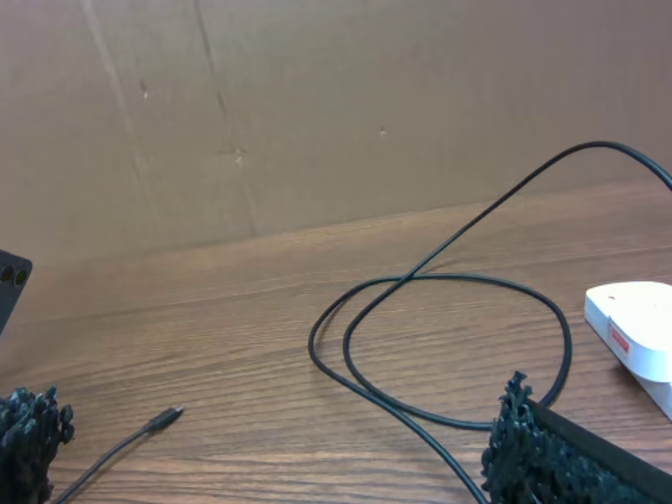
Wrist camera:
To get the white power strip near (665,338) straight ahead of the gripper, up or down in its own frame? down
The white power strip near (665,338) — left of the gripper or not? No.
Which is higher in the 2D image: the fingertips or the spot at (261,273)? The spot at (261,273).
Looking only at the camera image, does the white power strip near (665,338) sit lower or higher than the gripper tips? Higher.
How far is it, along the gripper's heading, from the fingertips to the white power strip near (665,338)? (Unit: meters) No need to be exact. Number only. 0.14
